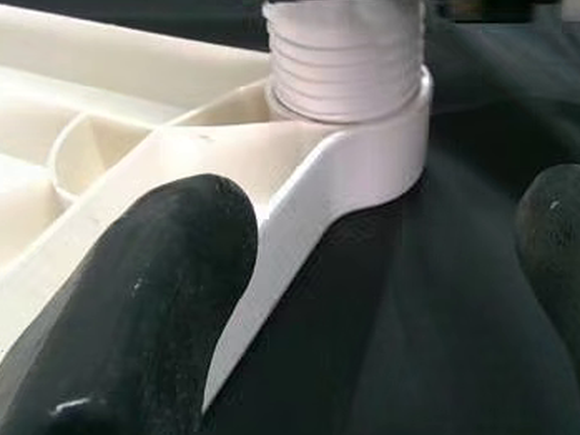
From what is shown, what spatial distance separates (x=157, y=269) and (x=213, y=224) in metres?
0.02

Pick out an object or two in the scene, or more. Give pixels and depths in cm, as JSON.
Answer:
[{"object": "corner socket", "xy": [348, 155], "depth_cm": 22.5}]

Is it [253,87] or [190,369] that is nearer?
[190,369]

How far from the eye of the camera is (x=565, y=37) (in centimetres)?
31.3

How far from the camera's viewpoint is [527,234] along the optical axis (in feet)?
0.32

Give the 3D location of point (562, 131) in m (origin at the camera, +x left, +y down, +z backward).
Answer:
(-0.110, -0.035, -0.264)

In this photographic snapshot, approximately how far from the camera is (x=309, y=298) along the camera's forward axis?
223 mm

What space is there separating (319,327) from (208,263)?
13.8 centimetres

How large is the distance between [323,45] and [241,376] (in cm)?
10.2

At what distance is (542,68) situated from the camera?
0.969 feet

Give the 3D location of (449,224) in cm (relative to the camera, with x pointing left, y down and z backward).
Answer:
(-5.7, 0.2, -23.9)

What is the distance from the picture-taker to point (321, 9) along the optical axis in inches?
7.65

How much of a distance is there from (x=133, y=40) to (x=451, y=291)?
0.15m

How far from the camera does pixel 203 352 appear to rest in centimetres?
8.2

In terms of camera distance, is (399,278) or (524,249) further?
(399,278)

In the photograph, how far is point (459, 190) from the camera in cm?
24.9

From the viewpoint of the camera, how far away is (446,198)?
247 mm

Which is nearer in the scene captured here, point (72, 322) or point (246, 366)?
point (72, 322)
